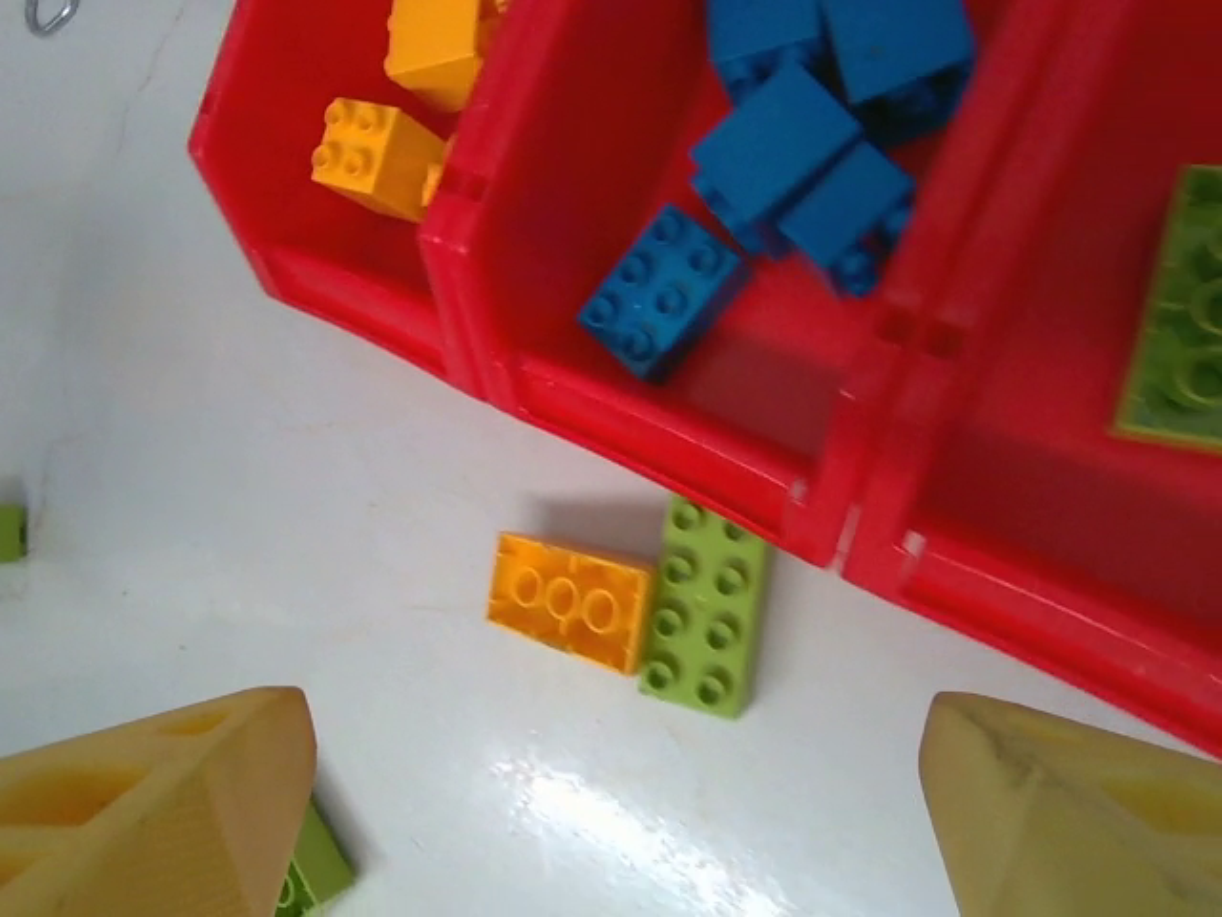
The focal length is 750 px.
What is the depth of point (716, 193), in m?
0.223
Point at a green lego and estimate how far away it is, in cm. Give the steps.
Location: (715, 564)
Edges: (655, 599), (760, 616)
Apparent size = √((760 - 655)² + (616 - 599)²) = 106 px
Real size ≈ 3.2 cm
Distance from the camera = focal length · real size / apparent size = 750 · 3.2 / 106 = 22.6 cm
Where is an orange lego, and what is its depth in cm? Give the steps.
Location: (579, 602)
Edges: (558, 649), (579, 553)
Apparent size = √((579 - 558)² + (649 - 553)²) = 98 px
Real size ≈ 3.1 cm
Distance from the camera = focal length · real size / apparent size = 750 · 3.1 / 98 = 23.7 cm
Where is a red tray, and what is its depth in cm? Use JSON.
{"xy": [1058, 539], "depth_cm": 19.9}
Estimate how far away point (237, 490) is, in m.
0.341
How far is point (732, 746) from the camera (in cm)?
23.5
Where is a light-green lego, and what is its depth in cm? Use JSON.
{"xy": [319, 874], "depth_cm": 28.1}
